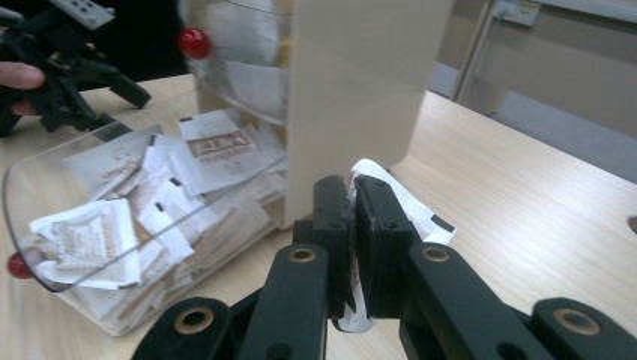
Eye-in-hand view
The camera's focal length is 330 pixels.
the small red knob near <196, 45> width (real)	0.018 meters.
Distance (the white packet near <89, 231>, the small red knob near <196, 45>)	0.123 meters.
